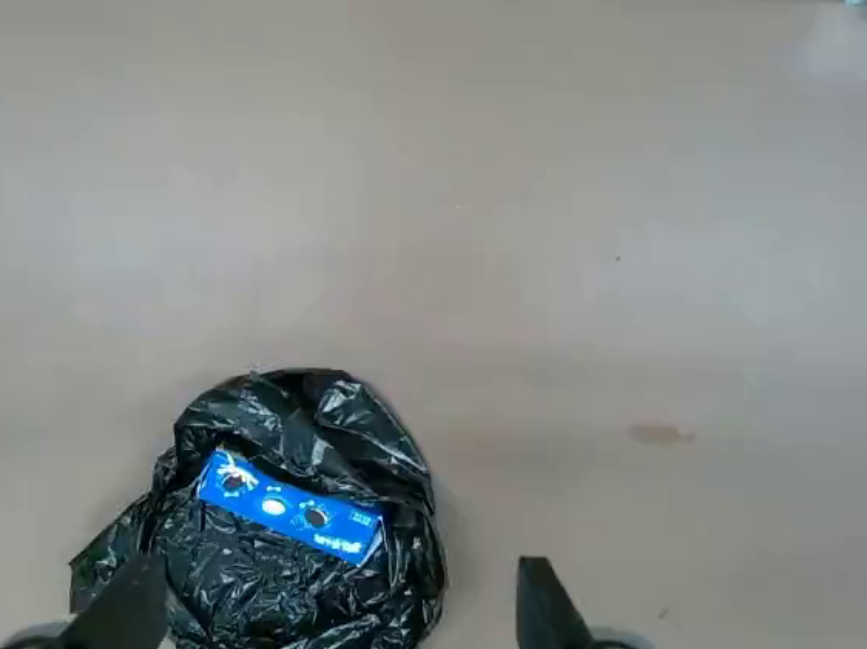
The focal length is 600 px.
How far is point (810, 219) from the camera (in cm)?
61.3
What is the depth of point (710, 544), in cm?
65.5
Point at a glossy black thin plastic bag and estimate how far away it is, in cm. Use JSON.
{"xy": [306, 637], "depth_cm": 64.5}
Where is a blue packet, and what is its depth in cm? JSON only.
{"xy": [340, 529], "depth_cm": 58.2}
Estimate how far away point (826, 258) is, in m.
0.618
